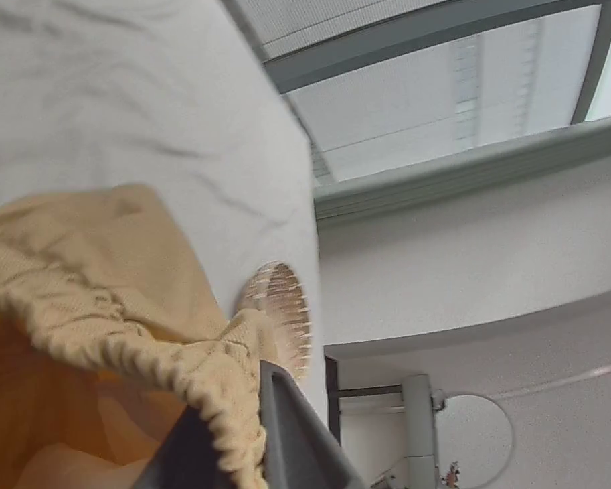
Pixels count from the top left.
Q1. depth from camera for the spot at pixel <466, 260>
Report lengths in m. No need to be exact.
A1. ~2.03 meters.

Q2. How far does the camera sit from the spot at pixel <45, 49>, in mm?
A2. ~306 millimeters.

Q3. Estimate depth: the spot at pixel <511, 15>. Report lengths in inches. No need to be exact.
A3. ~43 inches.

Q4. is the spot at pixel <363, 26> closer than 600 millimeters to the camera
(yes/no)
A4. No.

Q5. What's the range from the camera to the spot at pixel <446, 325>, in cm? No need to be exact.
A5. ~196 centimeters.

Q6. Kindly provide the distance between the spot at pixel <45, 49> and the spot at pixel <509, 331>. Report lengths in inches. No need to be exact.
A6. ~107 inches.

